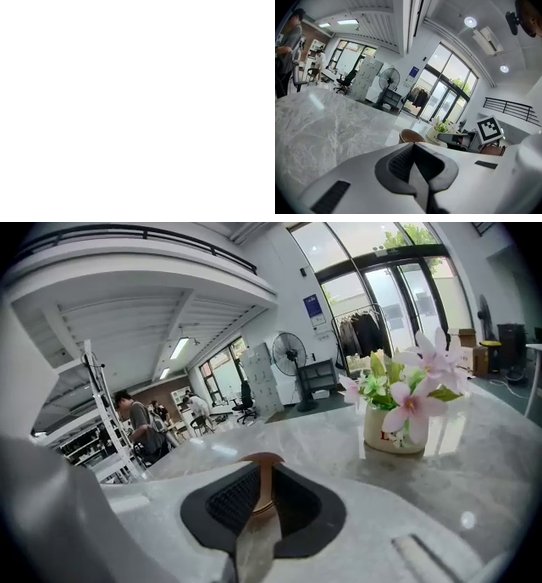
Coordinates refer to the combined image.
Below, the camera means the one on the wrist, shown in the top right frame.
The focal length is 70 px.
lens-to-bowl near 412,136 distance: 1.0 ft.
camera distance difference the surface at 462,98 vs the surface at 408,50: 3.3 ft.
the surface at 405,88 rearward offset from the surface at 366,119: 9.1 ft.
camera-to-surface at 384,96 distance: 9.6 ft.
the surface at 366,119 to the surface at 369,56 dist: 10.9 ft.
